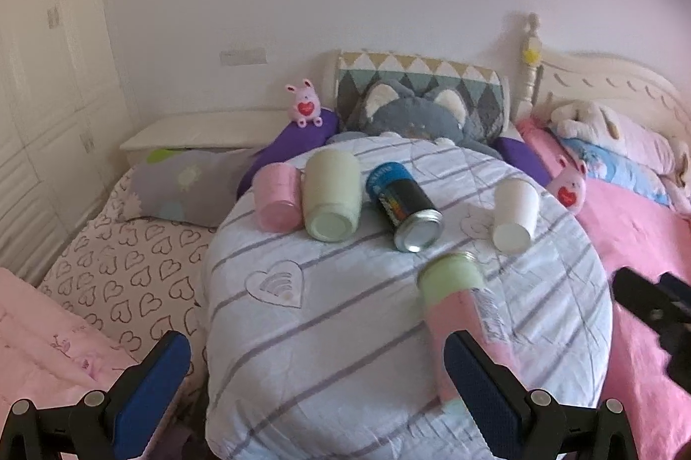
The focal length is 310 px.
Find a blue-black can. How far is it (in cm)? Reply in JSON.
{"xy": [417, 224], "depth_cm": 31.4}
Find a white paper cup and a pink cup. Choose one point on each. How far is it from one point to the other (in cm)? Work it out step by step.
White paper cup: at (516, 199), depth ≈ 32.3 cm
Pink cup: at (276, 183), depth ≈ 36.3 cm
Gap across the image ≈ 30.0 cm
Depth gap = 36.3 − 32.3 = 4.0 cm
Straight-line distance = √(gap across the image² + depth gap²) = √(30.0² + 4.0²) = 30.3 cm
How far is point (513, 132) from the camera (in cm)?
96.2
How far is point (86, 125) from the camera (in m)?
1.352
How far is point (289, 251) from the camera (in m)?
0.355
